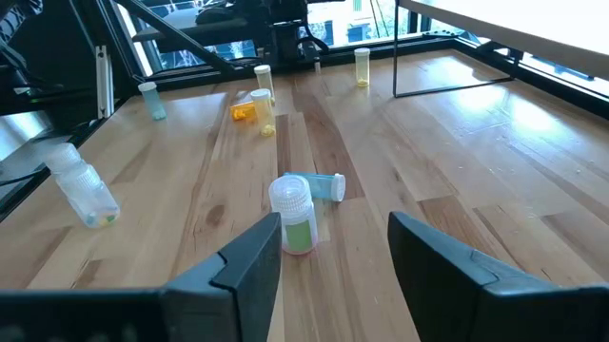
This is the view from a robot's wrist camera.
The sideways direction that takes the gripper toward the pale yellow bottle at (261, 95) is left.
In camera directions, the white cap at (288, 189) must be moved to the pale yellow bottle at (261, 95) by 1.9 in to the left, 4.5 in up and 6.9 in forward.
